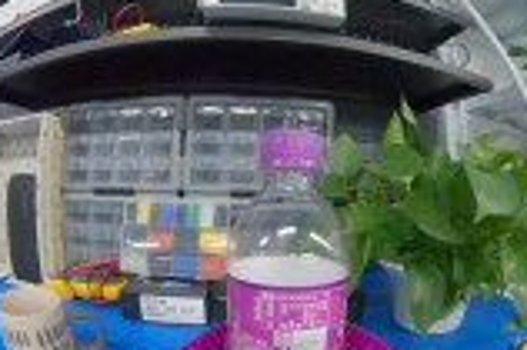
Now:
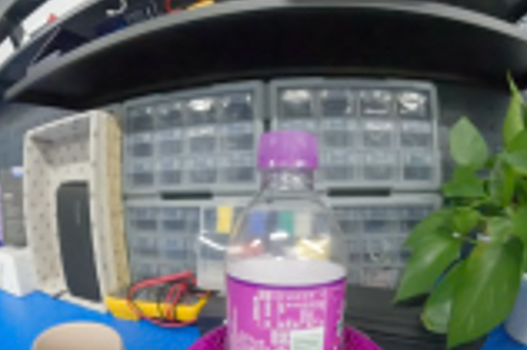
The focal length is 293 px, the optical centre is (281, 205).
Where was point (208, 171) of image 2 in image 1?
[133, 172]
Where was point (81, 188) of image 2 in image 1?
[29, 181]
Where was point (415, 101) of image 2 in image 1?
[313, 118]
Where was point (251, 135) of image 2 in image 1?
[170, 142]
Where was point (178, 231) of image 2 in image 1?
[106, 223]
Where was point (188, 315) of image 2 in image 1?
[112, 293]
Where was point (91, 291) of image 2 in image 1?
[33, 274]
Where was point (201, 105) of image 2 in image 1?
[132, 113]
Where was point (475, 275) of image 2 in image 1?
hidden
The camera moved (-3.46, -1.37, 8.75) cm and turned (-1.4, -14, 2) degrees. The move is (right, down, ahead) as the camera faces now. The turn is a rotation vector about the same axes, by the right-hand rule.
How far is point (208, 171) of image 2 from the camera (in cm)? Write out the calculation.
In image 1: (133, 172)
Lens distortion: too large to triangulate
Depth ≈ 46.5 cm
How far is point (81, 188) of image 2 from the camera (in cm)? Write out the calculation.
In image 1: (29, 181)
Lens distortion: too large to triangulate
Depth ≈ 40.0 cm
